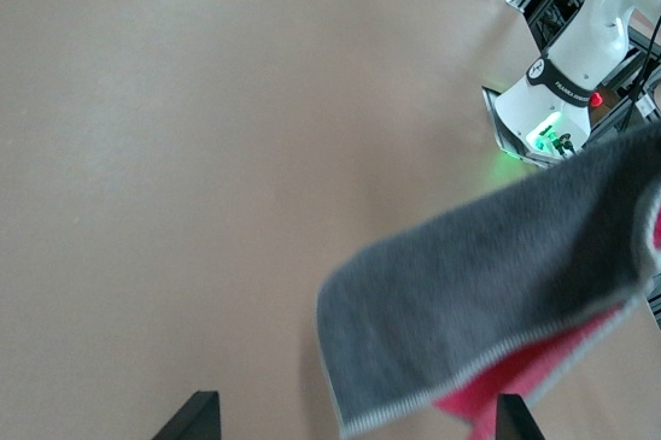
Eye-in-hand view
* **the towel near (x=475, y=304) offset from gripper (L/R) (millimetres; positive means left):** -56
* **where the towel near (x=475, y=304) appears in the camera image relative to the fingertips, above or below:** above
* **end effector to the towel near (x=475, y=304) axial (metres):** 0.088
